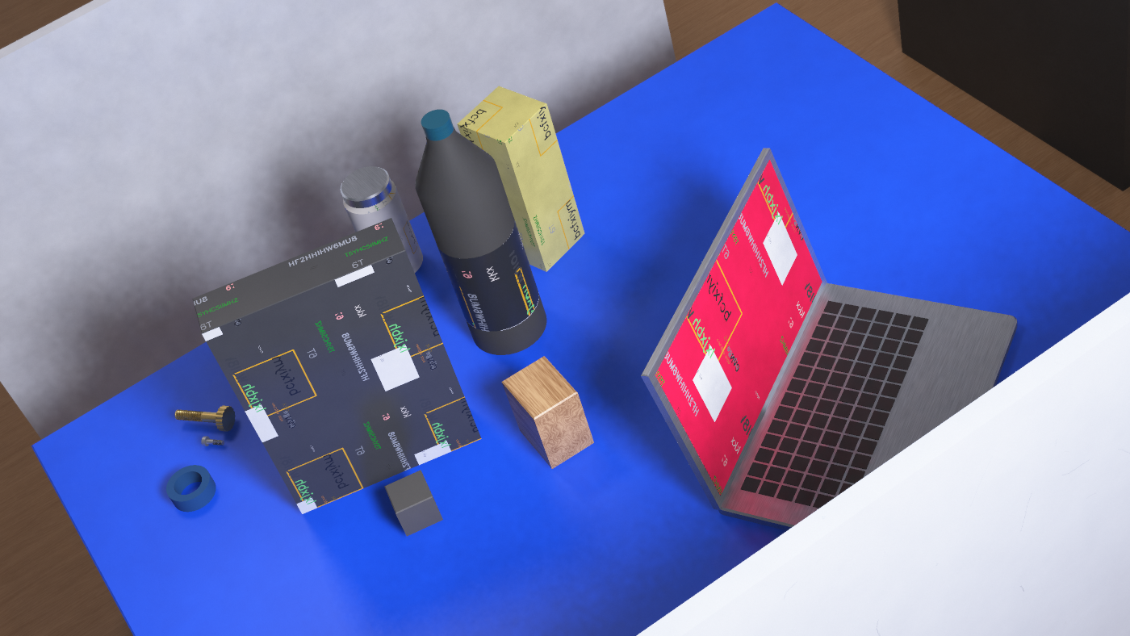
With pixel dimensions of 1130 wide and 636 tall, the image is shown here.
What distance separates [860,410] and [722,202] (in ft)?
1.230

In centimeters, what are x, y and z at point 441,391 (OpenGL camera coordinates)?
(-12.7, -7.6, -170.2)

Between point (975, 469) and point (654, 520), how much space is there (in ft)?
1.703

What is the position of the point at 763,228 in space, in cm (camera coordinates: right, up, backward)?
(20.3, 9.1, -167.8)

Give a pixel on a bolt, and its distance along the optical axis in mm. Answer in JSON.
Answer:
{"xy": [218, 417], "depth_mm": 1842}

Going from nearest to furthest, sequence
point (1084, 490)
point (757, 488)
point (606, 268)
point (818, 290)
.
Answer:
1. point (1084, 490)
2. point (757, 488)
3. point (818, 290)
4. point (606, 268)

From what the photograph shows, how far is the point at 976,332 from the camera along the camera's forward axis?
1.705m

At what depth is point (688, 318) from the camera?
1561mm

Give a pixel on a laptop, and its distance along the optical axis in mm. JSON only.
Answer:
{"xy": [805, 366], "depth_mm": 1724}

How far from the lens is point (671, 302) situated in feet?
6.059

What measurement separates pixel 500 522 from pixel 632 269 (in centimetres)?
36.9

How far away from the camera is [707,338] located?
1.592 meters

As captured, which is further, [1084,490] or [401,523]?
[401,523]

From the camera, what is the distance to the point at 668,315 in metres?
1.833

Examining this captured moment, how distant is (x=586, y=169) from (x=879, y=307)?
1.473 feet

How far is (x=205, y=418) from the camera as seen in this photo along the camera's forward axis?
1.857m

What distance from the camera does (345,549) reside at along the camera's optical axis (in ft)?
5.600

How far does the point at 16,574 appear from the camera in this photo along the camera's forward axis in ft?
8.709

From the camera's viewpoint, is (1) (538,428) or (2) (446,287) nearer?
(1) (538,428)
